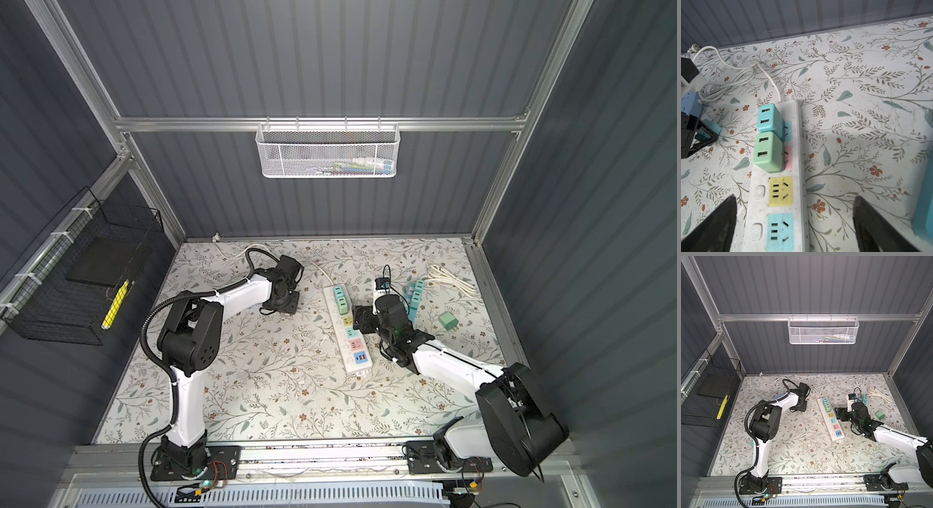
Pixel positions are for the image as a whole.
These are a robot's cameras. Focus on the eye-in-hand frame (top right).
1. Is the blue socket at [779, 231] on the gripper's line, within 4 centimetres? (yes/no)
no
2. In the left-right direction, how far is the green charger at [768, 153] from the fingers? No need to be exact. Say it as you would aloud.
three centimetres left
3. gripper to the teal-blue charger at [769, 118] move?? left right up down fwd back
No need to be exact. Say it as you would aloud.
three centimetres left, zero centimetres up and eleven centimetres forward
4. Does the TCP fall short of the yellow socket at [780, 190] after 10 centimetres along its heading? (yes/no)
no
